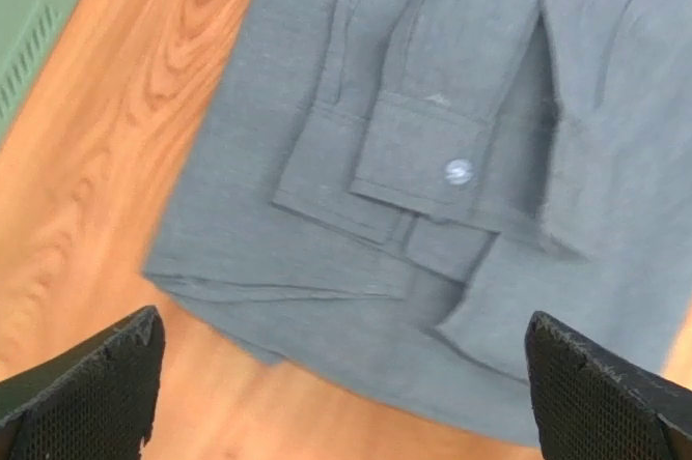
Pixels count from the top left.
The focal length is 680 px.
### Is a small rightward camera yaw a good way to centre the grey cloth at 536,30?
Yes

### Where would the grey cloth at 536,30 land, top or bottom, once the image is given a quarter-turn clockwise?
Bottom

